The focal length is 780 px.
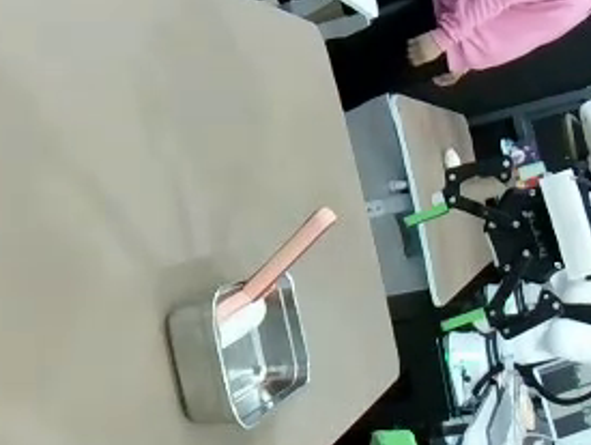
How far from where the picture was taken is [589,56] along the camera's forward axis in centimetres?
426.6

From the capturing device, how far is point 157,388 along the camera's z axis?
64.6 centimetres

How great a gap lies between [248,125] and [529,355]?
154.3 centimetres

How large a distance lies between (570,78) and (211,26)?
12.803ft

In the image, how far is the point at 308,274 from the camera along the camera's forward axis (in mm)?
1004

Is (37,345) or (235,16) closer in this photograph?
(37,345)

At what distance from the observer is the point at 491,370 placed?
88.53 inches

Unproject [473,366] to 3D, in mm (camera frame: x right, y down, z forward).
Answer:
(535, 415, 2244)

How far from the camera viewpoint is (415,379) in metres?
2.26

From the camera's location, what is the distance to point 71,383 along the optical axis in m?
0.55

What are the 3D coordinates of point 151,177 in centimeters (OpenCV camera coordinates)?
(-13.1, -4.2, 70.8)

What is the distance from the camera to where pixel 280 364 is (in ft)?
2.68

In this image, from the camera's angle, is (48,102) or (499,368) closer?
(48,102)

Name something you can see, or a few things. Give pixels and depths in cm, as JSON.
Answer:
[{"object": "tin", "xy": [211, 385], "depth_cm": 65.1}]

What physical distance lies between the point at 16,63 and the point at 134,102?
0.16 meters

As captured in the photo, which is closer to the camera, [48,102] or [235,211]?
[48,102]

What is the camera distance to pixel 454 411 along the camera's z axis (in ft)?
7.31

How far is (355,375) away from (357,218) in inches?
10.52
